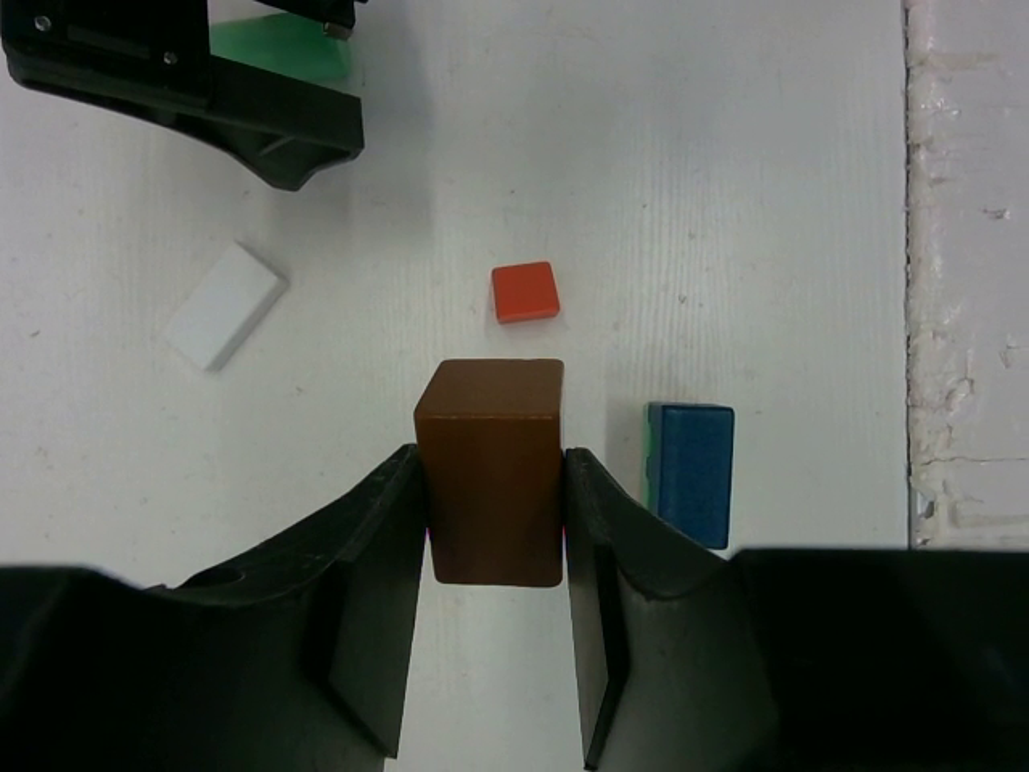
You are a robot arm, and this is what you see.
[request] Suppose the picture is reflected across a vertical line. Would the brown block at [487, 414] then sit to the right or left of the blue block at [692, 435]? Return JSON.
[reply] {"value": "right"}
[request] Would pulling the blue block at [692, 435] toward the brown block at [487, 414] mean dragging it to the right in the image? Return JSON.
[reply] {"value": "no"}
